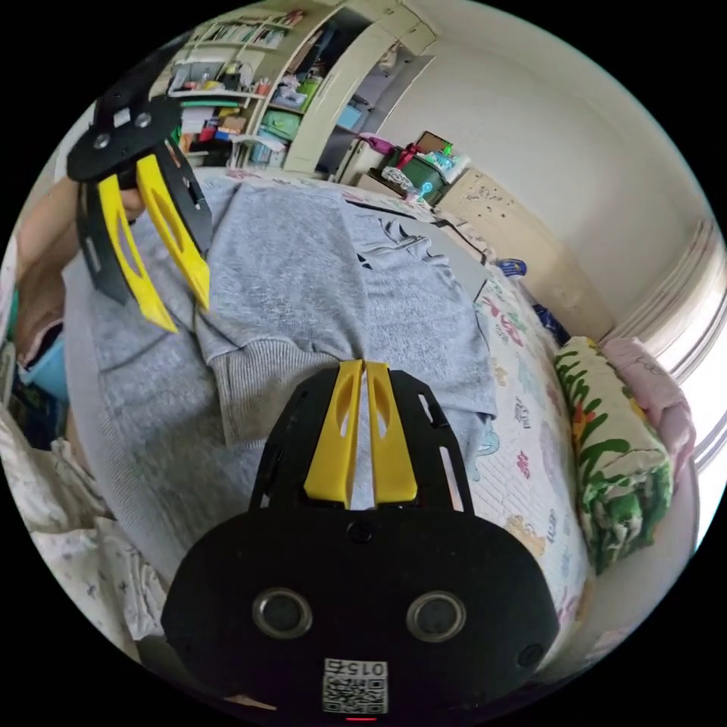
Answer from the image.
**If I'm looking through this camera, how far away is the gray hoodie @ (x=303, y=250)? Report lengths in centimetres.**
35.0 cm

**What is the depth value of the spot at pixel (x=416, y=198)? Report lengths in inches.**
71.6 in

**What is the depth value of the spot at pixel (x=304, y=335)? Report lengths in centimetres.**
25.0 cm

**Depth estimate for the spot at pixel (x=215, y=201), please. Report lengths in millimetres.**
349 mm

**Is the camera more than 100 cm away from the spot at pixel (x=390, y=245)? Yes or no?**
no

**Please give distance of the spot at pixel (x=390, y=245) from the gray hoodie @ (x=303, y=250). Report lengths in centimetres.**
32.5 cm

